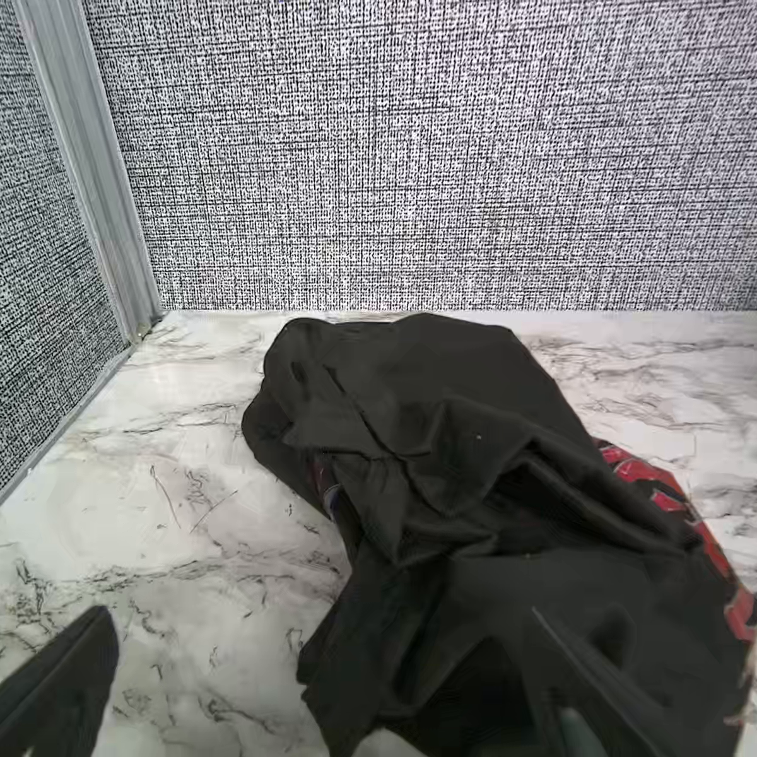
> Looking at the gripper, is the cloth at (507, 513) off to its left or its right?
Right
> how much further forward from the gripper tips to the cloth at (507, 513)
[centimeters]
Approx. 6.0 cm
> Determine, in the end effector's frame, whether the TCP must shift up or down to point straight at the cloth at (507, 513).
Down
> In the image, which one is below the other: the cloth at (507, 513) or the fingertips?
The fingertips
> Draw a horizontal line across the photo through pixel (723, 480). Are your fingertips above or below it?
Below
